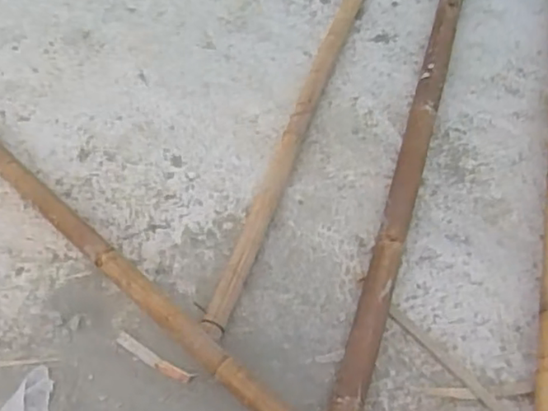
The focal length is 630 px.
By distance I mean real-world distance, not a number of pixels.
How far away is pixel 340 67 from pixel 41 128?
0.853 metres

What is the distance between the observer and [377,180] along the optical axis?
162.7 centimetres

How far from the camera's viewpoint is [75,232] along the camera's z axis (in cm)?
146.7

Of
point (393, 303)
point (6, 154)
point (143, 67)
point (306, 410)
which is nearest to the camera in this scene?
point (306, 410)

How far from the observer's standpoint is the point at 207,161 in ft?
5.517

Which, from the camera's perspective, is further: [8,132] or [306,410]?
[8,132]

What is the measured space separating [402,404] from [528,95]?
95.2cm

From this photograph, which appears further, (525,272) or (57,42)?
(57,42)

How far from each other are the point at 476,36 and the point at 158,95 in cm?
94.2

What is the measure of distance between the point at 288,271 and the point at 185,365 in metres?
0.330

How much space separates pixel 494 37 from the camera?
187.3cm

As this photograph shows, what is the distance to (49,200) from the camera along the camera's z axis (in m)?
1.557

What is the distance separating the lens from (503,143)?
66.22 inches

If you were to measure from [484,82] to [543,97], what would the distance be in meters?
0.160

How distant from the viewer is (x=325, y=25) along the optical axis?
1.895m

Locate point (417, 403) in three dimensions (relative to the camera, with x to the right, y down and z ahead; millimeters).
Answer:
(302, 419, 1335)

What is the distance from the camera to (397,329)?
1.422 m

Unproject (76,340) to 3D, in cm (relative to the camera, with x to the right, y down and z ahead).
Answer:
(-44.6, 30.6, 140.5)

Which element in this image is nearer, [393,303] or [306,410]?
[306,410]

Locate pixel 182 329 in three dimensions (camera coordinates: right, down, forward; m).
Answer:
(-0.194, 0.265, 1.327)

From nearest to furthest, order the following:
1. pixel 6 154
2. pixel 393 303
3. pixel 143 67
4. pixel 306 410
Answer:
pixel 306 410 < pixel 393 303 < pixel 6 154 < pixel 143 67

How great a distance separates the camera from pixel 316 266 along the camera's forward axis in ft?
5.006

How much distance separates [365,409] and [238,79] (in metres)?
0.988
